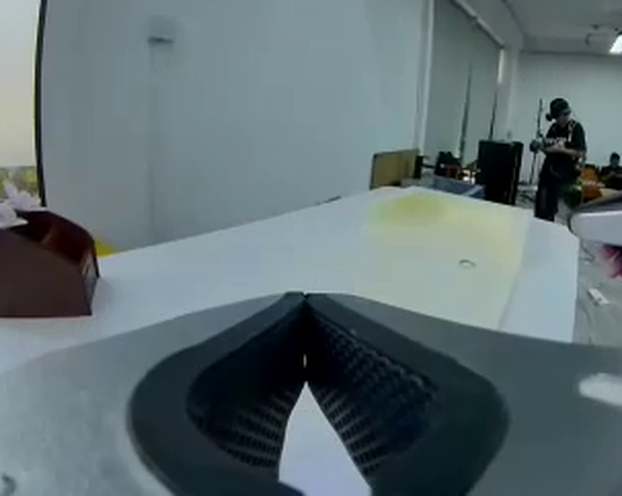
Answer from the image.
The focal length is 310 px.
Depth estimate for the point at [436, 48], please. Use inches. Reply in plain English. The estimated depth of the point at [436, 48] from the camera is 92.5 inches.
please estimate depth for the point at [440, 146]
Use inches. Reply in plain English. The camera is separated from the point at [440, 146] by 120.2 inches.
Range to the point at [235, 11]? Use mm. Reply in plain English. The point at [235, 11] sits 898 millimetres from the camera.
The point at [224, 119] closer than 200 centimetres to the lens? yes
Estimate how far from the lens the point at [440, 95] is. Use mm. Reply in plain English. The camera sees the point at [440, 95] at a depth of 2700 millimetres.
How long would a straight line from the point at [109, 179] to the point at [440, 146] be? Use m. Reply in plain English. The point at [440, 146] lies at a distance from the point at [109, 179] of about 3.099 metres.
